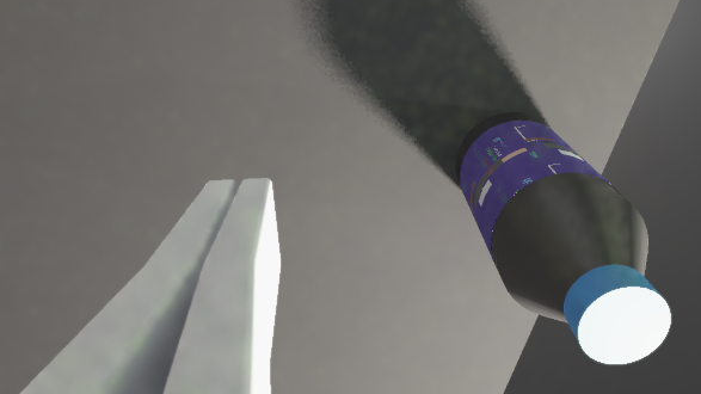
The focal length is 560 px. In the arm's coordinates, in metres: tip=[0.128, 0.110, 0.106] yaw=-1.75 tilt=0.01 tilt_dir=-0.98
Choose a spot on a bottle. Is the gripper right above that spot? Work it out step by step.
Bottle: pixel (561, 236)
Where the gripper would land: (310, 54)
Offset right in the picture ≈ 0.094 m
Offset up in the picture ≈ -0.048 m
Picture right, in the arm's axes = (cos(yaw), sin(yaw)) = (cos(-1.75), sin(-1.75)) = (-0.178, -0.984)
Picture up, in the arm's axes = (-sin(yaw), cos(yaw)) = (0.984, -0.178)
Move = offset right × picture right + offset up × picture up = 0.094 × (-0.178, -0.984) + (-0.048) × (0.984, -0.178) = (-0.064, -0.084) m
New position = tip + move = (0.128, 0.110) + (-0.064, -0.084) = (0.064, 0.026) m
Length of the move = √((-0.064)² + (-0.084)²) = 0.106 m
Lined up (within 0.02 m)? 0.106 ≥ 0.02, so no
